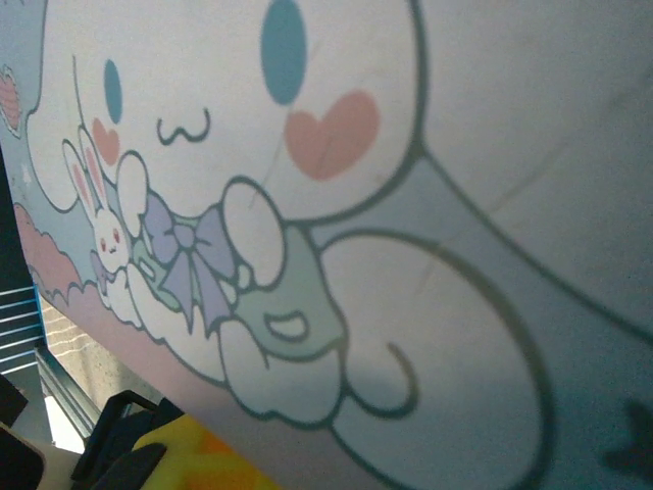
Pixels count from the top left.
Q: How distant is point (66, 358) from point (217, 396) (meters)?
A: 0.449 m
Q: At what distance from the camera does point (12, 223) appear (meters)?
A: 0.517 m
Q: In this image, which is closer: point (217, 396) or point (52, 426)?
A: point (217, 396)
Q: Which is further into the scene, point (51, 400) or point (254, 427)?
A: point (51, 400)
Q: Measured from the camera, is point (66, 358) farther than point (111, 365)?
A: yep
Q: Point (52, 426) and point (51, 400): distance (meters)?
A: 0.064 m
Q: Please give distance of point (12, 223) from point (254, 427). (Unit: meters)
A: 0.614 m
